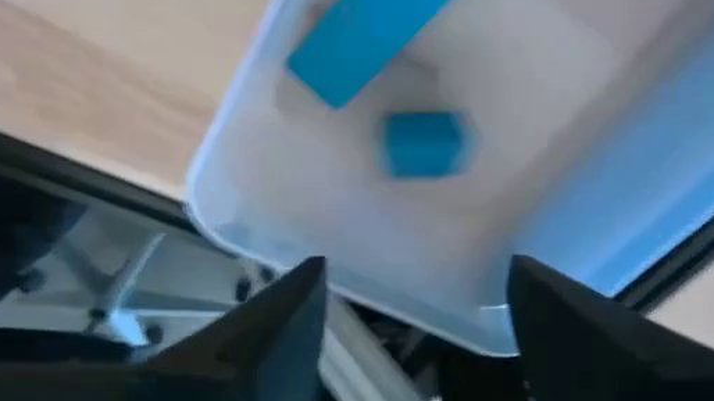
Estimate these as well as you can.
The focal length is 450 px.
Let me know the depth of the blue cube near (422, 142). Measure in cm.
15.5
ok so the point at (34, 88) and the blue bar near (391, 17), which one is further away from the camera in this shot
point at (34, 88)
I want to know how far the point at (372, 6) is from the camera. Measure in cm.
12.4
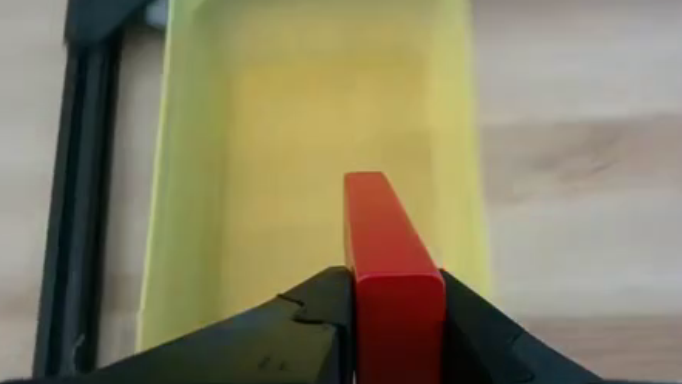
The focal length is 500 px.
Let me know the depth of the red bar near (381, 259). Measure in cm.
8.3
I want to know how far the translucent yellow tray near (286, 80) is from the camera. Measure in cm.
27.7
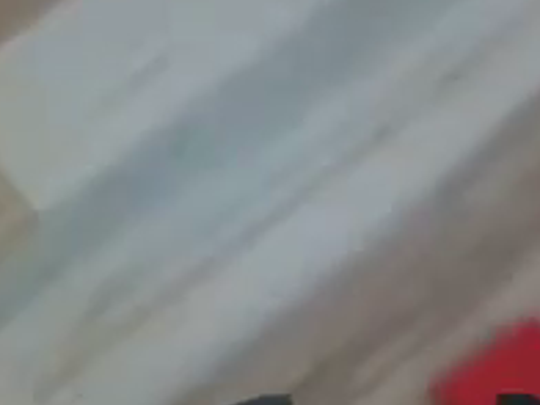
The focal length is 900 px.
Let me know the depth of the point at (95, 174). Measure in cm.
23.6
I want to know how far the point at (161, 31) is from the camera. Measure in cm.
24.3
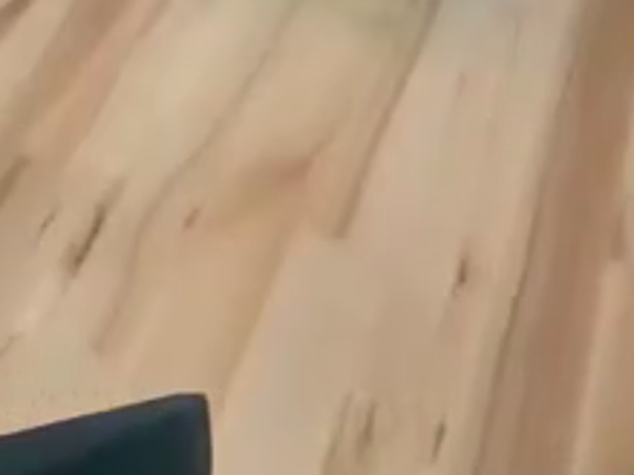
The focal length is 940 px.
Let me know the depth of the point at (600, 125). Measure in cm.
45.0
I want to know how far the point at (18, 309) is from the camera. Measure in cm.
37.3
